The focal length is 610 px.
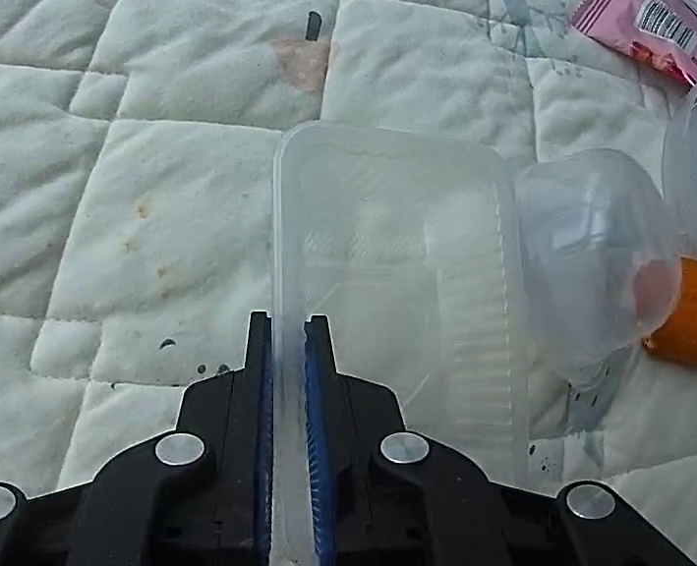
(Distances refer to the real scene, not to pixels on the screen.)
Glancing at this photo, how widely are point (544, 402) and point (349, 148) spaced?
97 mm

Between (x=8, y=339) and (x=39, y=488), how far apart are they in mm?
40

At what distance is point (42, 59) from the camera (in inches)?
6.46

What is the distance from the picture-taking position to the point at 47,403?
13.8 cm

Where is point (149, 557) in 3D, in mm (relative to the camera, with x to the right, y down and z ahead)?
(-23, 34, 65)

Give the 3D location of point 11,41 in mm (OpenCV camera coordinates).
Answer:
(-109, -76, 162)

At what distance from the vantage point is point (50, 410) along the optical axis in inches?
5.41

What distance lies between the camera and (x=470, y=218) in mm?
168

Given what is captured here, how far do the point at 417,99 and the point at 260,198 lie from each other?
0.067m

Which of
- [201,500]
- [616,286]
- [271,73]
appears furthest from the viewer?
[271,73]

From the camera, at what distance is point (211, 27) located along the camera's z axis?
0.606ft

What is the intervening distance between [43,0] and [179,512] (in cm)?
17.6

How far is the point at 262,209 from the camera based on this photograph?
170mm

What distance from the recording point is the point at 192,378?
151mm

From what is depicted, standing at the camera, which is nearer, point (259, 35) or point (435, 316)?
point (435, 316)

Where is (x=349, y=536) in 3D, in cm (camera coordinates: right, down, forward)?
(0.1, 3.3, 7.4)

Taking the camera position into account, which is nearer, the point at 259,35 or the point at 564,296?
the point at 564,296

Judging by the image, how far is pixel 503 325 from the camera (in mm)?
165

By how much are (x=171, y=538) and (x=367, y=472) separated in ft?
0.095

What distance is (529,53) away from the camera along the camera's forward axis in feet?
0.725

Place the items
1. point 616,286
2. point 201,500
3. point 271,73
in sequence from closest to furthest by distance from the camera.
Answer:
point 201,500, point 616,286, point 271,73

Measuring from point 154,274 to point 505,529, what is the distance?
11.6 centimetres

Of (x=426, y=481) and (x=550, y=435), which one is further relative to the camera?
(x=550, y=435)
